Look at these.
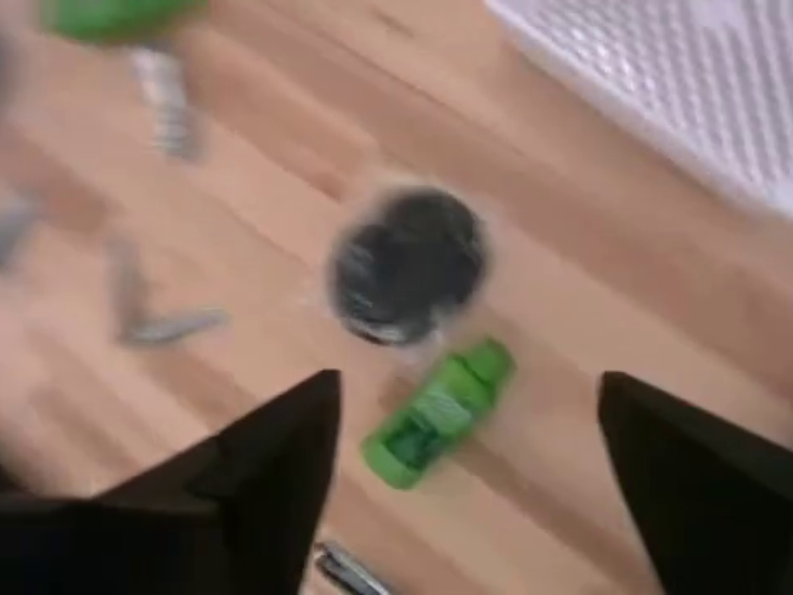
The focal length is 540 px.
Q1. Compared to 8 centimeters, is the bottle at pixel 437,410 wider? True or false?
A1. false

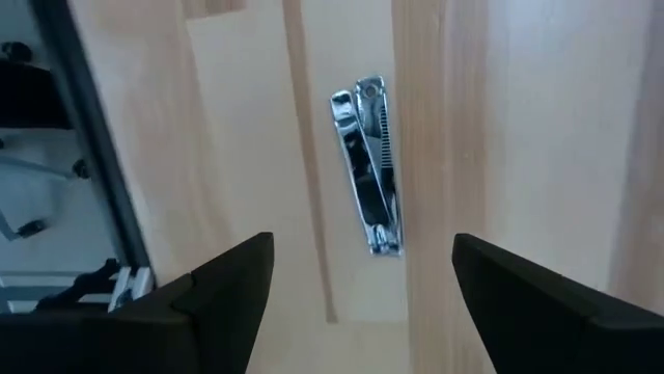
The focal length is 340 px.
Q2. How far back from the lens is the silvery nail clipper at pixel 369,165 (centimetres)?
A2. 15.2 centimeters

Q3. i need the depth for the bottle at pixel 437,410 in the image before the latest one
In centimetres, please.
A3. 28.6 centimeters

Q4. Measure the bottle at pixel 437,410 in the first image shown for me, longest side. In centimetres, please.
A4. 10.1 centimeters

